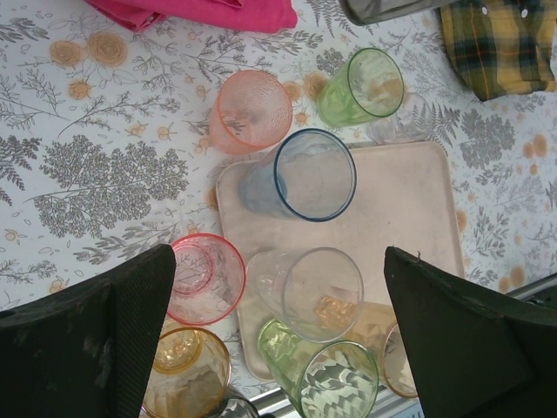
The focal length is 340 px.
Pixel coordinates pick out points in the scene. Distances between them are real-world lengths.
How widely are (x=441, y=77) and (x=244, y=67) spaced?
35.0cm

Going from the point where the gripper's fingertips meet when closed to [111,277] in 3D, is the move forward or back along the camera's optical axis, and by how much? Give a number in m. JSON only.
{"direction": "back", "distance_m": 0.047}

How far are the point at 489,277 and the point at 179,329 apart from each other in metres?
0.543

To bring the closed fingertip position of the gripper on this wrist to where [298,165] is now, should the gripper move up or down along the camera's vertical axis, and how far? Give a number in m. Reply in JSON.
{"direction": "up", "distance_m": 0.065}

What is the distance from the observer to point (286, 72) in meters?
0.454

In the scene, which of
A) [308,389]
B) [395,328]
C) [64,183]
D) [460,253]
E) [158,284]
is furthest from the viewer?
[460,253]

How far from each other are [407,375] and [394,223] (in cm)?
23.5

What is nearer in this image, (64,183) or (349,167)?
(349,167)

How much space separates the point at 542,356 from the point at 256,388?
412 millimetres

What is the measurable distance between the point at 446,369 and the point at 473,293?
0.023 m

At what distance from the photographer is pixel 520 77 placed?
577 mm

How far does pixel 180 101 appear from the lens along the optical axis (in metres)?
0.398

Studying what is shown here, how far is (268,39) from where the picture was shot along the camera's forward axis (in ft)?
1.464

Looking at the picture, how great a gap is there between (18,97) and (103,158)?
0.313 feet

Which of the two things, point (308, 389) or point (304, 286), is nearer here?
point (308, 389)

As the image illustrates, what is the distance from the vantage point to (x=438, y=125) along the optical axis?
22.03 inches

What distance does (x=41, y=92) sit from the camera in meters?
0.343

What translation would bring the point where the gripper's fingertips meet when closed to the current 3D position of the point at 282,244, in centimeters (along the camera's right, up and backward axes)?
(0.8, -2.5, -28.7)

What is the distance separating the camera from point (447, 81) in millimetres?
574

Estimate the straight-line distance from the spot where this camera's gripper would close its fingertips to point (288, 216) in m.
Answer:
0.159

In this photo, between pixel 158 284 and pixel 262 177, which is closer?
pixel 158 284

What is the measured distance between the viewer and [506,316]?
0.072m

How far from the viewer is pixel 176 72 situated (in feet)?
1.304

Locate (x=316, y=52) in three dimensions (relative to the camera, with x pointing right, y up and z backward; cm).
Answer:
(5.8, 21.9, -47.4)

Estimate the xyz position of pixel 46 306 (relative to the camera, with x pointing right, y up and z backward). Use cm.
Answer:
(-5.4, -2.3, -7.9)

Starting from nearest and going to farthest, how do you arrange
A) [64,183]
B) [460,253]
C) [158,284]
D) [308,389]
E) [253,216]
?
[158,284] < [308,389] < [64,183] < [253,216] < [460,253]

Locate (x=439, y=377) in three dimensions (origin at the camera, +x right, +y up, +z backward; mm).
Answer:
(47, -49, -98)
